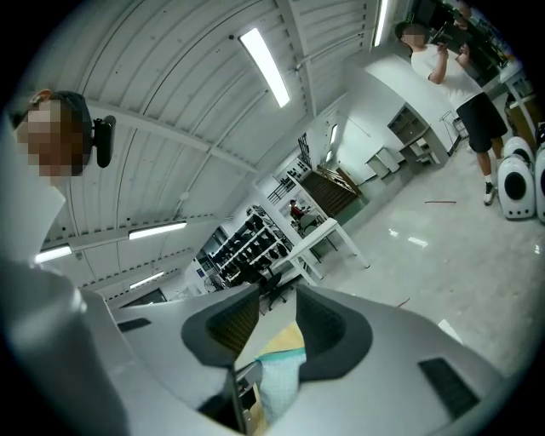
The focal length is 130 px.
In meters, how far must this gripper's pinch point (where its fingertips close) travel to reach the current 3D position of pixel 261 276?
3.007

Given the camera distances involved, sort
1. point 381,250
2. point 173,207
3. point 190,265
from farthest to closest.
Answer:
point 190,265
point 173,207
point 381,250

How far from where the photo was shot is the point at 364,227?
96.22 inches

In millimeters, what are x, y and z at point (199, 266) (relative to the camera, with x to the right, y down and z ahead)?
(-2937, 1759, 4468)

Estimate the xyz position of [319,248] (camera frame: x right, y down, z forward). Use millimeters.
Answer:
(1108, 672, 3057)

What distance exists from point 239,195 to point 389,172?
468.8 centimetres

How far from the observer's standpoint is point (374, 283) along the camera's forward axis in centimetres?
112.4

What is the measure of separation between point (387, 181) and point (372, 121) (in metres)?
1.648

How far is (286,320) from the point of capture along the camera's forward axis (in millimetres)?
1719

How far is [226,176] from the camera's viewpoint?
2.853 metres

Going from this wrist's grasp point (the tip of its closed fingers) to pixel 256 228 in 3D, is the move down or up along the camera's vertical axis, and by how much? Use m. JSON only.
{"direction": "down", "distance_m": 0.125}

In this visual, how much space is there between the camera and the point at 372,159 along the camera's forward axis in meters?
3.288

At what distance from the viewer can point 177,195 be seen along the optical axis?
2.170 m

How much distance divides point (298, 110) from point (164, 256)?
569.3 cm

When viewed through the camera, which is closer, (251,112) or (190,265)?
(251,112)

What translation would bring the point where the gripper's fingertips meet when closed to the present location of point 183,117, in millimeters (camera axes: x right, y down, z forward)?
(-1161, -1373, 1068)

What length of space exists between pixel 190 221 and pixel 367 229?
410.9cm

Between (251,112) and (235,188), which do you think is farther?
(235,188)

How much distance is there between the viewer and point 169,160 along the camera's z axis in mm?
1521

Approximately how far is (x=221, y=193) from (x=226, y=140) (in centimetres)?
157.1

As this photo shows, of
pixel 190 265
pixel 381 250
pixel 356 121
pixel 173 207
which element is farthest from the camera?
pixel 190 265

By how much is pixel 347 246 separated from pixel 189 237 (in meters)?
4.451

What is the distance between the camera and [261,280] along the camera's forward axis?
2.653m

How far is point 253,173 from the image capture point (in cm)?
326.3

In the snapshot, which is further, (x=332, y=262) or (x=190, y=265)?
(x=190, y=265)

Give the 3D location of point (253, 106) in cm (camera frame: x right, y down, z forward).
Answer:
(-35.7, -190.5, 169.8)

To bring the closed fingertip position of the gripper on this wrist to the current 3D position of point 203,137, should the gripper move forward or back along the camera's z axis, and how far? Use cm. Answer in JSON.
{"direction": "forward", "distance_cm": 152.5}
